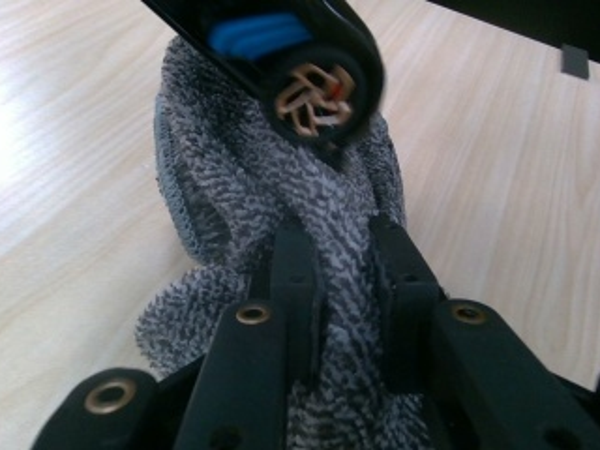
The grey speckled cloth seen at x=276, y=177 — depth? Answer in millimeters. 97 mm
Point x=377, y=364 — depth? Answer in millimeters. 81 mm
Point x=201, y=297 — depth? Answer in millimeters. 104 mm
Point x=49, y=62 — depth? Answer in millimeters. 245 mm
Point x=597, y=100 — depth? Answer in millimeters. 304 mm
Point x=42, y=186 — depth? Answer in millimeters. 190 mm
